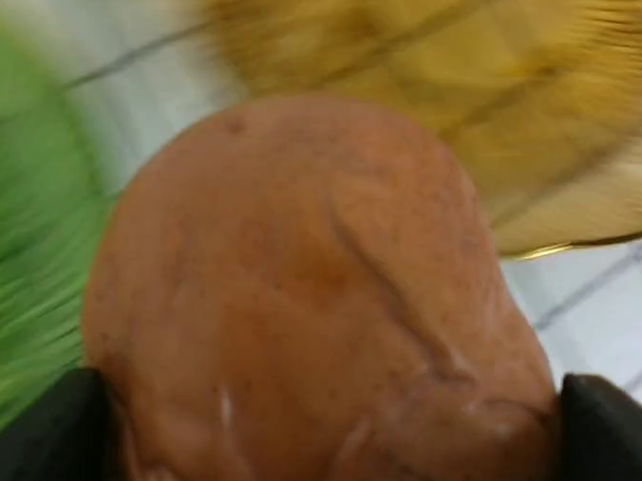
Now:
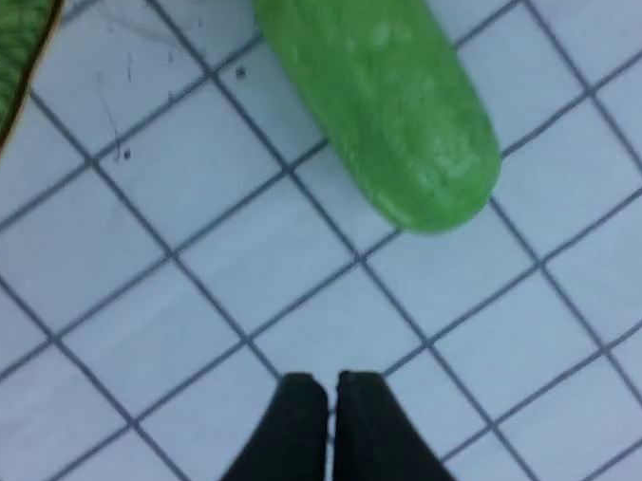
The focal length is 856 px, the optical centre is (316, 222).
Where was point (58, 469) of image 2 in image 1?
out of view
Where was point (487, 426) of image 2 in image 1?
out of view
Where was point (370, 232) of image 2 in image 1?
out of view
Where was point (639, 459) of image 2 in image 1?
out of view
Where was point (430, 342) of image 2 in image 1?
out of view
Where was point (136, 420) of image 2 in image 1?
out of view
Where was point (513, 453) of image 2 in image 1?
out of view
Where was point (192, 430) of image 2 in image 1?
out of view
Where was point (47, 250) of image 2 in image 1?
out of view
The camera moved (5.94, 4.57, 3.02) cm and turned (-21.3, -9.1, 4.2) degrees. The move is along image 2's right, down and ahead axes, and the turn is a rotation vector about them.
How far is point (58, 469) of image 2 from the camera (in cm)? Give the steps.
In image 1: out of view, so can't triangulate
Depth ≈ 28.9 cm
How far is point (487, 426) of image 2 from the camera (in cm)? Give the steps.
In image 1: out of view, so can't triangulate
Depth ≈ 30.3 cm
